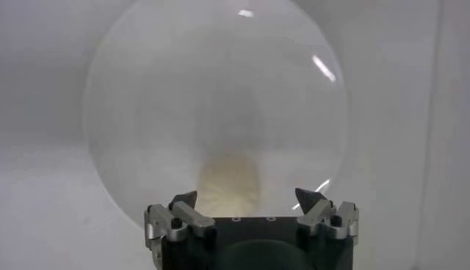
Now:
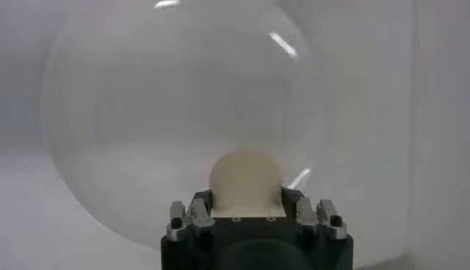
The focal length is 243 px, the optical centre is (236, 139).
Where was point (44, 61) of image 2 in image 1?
[88, 60]
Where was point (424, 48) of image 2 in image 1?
[447, 68]
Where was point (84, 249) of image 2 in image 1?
[110, 243]
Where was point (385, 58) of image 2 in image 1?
[407, 75]
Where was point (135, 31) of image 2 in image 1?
[176, 36]
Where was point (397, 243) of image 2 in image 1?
[407, 257]
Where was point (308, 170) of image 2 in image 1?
[328, 181]
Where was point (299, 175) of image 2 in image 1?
[318, 184]
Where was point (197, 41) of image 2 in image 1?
[233, 49]
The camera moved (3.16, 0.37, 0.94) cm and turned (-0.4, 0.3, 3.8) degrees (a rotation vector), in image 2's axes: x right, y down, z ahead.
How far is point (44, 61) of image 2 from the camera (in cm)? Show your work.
Match in image 1: (88, 60)
Lens distortion: small
With the camera's turn undone = (88, 60) rotated by (0.4, -0.3, -3.8) degrees = (81, 68)
Shift in x = 81 − 44 = 37 px
Pixels from centre = 81 − 236 = -155 px
Depth = (focal length × move right − pixels from centre × move ahead) / shift = (243 × 3.16 − (-155) × 0.94) / 37 = (767.88 − (-145.7)) / 37 = 913.58 / 37 = 24.7 cm
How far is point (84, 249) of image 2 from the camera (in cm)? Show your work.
Match in image 1: (110, 243)
Lens distortion: small
With the camera's turn undone = (110, 243) rotated by (0.4, -0.3, -3.8) degrees = (116, 249)
Shift in x = 116 − 84 = 32 px
Pixels from centre = 116 − 236 = -120 px
Depth = (focal length × move right − pixels from centre × move ahead) / shift = (243 × 3.16 − (-120) × 0.94) / 32 = (767.88 − (-112.8)) / 32 = 880.68 / 32 = 27.5 cm
